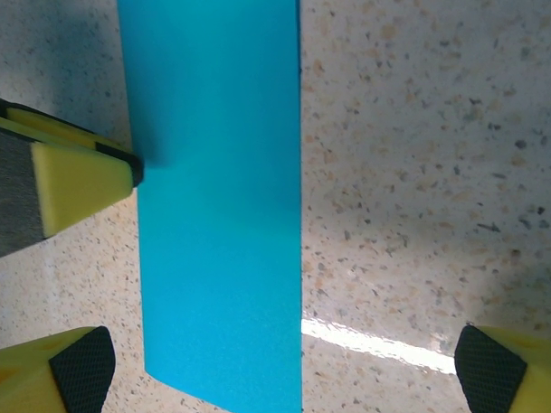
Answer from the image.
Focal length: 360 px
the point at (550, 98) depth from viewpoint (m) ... 0.08
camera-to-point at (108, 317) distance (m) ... 0.22
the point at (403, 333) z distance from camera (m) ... 0.11
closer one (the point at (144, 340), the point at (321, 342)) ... point at (321, 342)
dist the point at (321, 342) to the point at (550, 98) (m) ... 0.10
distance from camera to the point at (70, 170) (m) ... 0.13
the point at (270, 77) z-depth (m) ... 0.13
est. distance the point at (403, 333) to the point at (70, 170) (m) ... 0.13
